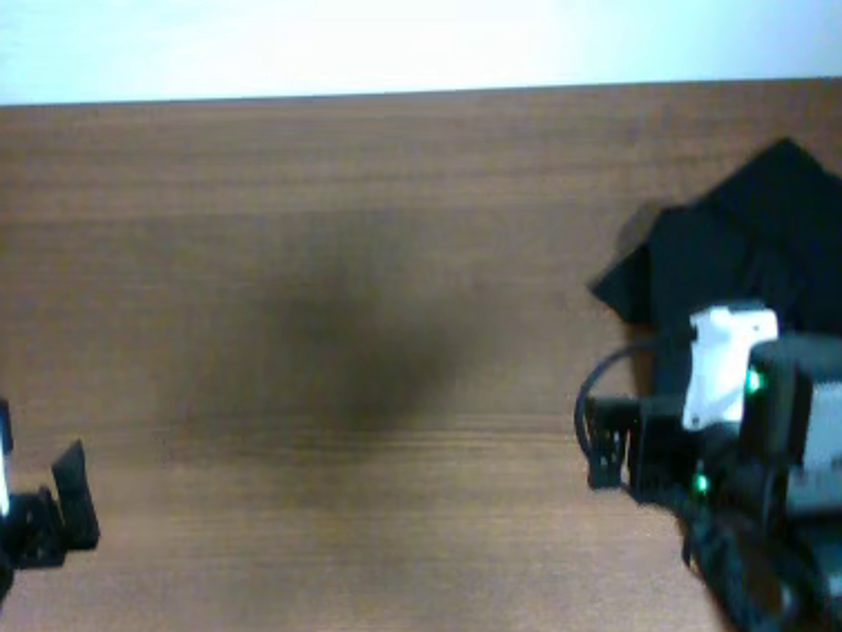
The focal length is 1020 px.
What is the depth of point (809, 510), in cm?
53.0
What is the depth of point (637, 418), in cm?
64.6
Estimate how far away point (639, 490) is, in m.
0.656
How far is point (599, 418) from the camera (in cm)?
65.7
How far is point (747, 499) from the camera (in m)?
0.568
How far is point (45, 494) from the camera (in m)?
0.680
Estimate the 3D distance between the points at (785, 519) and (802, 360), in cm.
8.3
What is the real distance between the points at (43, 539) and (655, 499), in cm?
40.7
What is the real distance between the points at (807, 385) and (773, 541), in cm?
8.0
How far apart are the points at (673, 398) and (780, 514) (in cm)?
14.0
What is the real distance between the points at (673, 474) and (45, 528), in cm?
41.4
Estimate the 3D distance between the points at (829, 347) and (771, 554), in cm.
12.0
